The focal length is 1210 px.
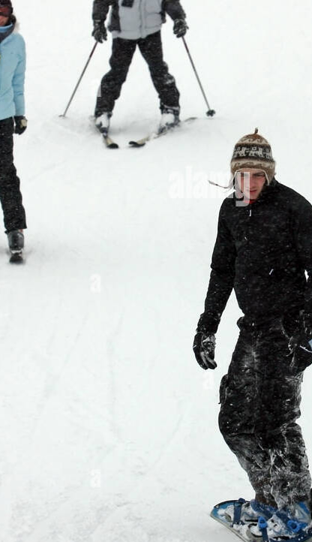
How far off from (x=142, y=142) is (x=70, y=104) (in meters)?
1.37

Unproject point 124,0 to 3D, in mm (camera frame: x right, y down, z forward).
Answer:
(-281, -2423, 10816)

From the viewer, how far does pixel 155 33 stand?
11.1 meters

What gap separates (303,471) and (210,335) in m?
0.68

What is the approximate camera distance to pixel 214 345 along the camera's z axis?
515cm

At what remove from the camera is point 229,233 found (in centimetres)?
507

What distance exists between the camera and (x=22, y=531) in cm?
532

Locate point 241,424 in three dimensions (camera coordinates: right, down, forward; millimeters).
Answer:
(355, 638, 5070)

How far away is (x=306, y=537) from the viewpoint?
507 centimetres

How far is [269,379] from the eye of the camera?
16.4 feet

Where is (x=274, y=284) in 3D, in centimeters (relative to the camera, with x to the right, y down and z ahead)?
(48, 5, 493)

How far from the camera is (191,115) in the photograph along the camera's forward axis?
12.2 metres

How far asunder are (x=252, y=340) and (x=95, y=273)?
4.02 m

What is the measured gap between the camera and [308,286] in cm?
483

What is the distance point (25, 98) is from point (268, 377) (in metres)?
8.28

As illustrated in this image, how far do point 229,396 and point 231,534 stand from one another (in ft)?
2.14

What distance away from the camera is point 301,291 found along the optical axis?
16.3 ft
